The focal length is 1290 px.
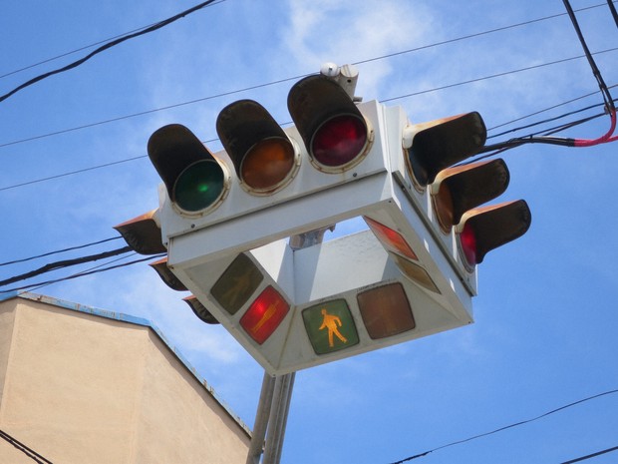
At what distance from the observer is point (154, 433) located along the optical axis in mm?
12188

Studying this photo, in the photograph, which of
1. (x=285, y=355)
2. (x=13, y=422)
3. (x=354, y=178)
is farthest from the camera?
(x=13, y=422)

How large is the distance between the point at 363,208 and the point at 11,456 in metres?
7.05

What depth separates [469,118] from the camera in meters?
5.32

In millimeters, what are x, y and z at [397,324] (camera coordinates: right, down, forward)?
(442, 464, 6441)

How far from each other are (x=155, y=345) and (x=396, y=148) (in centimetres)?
744

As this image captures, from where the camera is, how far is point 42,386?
461 inches

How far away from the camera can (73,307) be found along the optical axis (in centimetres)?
1223

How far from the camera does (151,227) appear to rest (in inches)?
239

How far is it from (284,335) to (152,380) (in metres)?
6.06

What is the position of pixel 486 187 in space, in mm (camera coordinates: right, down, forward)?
(785, -198, 5676)

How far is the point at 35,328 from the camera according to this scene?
39.1 ft

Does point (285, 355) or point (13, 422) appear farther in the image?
point (13, 422)

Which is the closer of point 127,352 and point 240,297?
point 240,297

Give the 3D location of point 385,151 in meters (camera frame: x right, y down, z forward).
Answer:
(0.32, -0.34, 5.48)

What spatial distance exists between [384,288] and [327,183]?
1.14 meters

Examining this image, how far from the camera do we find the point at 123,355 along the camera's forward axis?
12.3 m

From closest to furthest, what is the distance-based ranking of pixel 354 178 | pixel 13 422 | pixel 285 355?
pixel 354 178 < pixel 285 355 < pixel 13 422

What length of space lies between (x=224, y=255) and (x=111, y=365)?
6.75 meters

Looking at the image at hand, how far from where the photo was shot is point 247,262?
6340 millimetres

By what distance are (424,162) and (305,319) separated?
1346mm

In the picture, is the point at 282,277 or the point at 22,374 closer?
the point at 282,277

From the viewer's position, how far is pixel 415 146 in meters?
5.57
